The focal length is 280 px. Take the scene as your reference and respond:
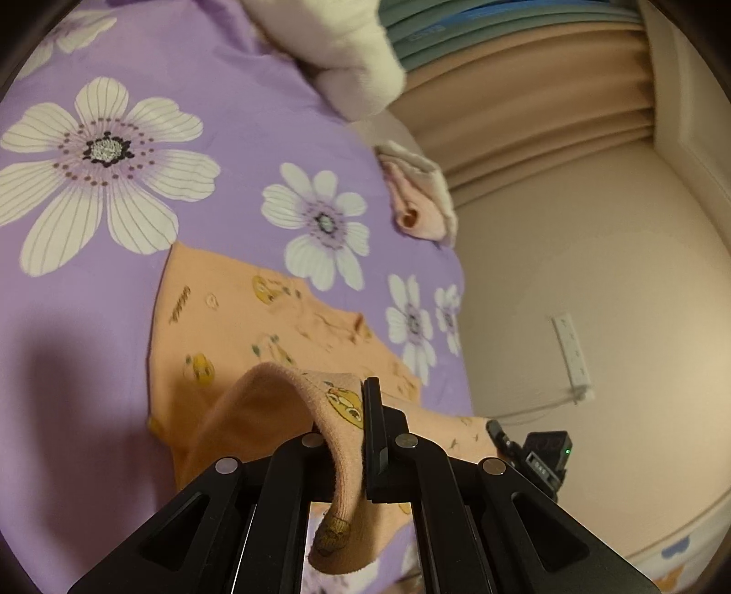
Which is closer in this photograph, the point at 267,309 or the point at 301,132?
the point at 267,309

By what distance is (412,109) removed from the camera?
1046 millimetres

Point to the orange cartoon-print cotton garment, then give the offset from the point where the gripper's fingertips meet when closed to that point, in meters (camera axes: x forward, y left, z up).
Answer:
(256, 320), offset (0.107, 0.096, 0.029)

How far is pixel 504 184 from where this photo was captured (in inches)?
55.86

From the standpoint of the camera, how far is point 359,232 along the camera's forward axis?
0.504 metres

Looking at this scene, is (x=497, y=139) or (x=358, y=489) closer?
(x=358, y=489)

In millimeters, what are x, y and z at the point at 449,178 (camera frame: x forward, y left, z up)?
(1423, -482, 771)

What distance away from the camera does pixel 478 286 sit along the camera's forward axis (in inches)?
53.02

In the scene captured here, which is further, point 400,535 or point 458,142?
point 458,142

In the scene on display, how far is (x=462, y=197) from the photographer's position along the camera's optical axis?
4.967 feet

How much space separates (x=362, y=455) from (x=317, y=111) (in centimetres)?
52.6

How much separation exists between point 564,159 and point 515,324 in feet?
3.658

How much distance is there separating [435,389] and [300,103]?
621 mm

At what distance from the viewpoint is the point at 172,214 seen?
0.191 metres

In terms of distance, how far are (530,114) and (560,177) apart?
441 millimetres

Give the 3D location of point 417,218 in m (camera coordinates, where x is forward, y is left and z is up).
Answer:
(0.587, -0.116, 0.210)

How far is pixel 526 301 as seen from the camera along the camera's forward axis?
1178mm

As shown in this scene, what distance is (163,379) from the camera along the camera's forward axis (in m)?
0.142
